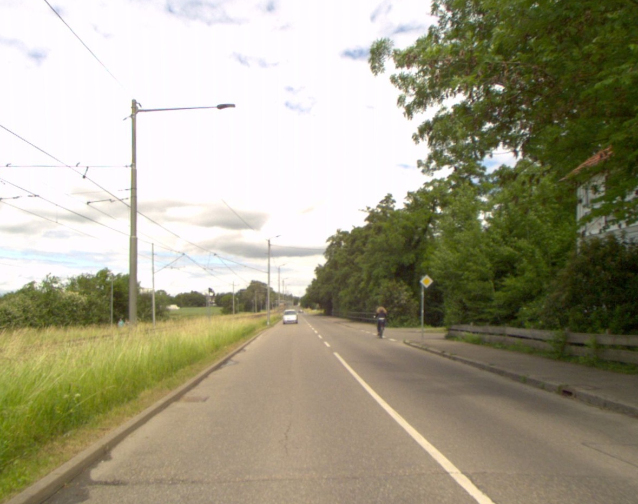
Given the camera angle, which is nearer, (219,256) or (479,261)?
(479,261)

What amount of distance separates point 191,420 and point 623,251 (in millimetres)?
13628

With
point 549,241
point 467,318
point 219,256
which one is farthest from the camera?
point 219,256

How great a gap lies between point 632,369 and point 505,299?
10.8 metres

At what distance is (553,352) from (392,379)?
6133mm

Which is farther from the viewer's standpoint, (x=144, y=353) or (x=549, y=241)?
(x=549, y=241)

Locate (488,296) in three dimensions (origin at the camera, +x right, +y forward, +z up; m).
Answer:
(7.63, 22.96, -2.07)

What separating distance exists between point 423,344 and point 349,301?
51609mm

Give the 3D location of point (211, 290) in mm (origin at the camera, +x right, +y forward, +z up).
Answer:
(-5778, 25834, -2067)

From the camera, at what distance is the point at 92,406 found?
6.55 metres

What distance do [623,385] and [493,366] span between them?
3680 mm

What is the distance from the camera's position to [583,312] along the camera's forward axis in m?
15.0

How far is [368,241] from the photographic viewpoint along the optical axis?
56396 millimetres

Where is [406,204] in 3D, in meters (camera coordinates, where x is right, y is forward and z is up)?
(9.01, 53.71, 4.77)

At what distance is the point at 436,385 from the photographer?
33.8 ft

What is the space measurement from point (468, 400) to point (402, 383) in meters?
1.80

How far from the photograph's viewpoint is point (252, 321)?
30.9m

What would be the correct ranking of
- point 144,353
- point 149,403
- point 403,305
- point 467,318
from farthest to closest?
1. point 403,305
2. point 467,318
3. point 144,353
4. point 149,403

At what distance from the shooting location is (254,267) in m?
49.3

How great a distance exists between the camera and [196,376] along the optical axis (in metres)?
11.4

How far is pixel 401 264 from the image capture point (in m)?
51.5

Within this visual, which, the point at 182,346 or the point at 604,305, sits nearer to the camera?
the point at 182,346

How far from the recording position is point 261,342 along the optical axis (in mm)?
24768
